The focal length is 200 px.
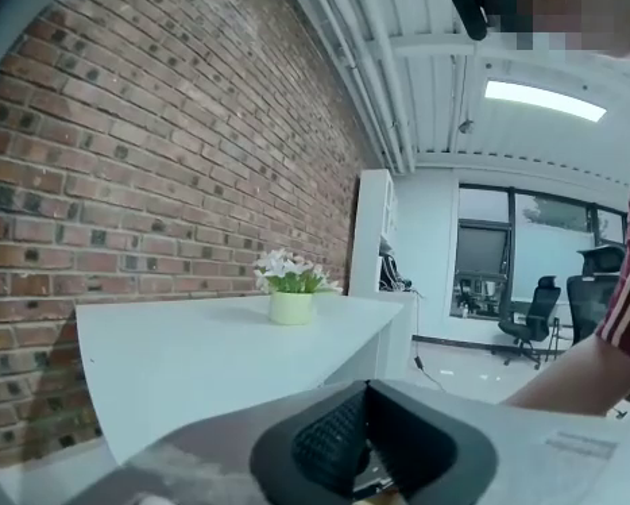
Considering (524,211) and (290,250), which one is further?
(524,211)

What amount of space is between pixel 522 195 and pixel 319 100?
324.9 cm

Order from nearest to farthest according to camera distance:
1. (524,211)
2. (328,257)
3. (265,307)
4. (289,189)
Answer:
1. (265,307)
2. (289,189)
3. (328,257)
4. (524,211)

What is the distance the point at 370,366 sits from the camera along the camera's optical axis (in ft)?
2.45

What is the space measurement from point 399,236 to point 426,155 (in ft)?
4.36

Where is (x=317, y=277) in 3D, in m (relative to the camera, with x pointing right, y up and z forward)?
(0.006, -0.062, 0.507)

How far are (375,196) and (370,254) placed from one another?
53.7cm

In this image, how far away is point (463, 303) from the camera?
2.38 m

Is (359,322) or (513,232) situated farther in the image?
(513,232)

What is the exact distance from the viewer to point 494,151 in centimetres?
205.3

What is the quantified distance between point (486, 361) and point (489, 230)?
1.92 metres

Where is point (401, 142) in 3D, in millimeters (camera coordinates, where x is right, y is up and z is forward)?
(972, 1350, 2160)

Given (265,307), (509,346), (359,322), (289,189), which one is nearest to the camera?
(359,322)

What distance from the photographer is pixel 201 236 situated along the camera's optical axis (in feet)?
2.32

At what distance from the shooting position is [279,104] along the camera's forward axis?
958 mm

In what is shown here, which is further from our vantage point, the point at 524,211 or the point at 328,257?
the point at 524,211

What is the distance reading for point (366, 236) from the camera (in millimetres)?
1736

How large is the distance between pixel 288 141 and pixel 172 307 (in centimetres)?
93.6

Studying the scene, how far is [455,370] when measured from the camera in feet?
4.72

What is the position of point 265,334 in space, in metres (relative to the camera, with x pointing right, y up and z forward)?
(-0.108, -0.167, 0.407)

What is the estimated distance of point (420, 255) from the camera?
251.7cm

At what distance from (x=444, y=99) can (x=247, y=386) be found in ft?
8.95

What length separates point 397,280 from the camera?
198.0 cm
